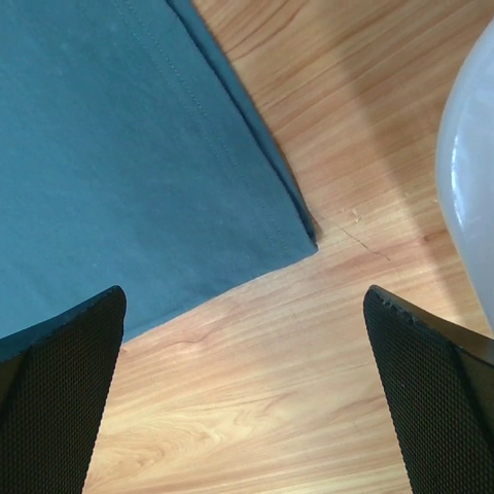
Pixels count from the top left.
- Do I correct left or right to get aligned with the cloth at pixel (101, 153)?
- left
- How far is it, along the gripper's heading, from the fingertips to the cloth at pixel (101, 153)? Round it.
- 9 centimeters
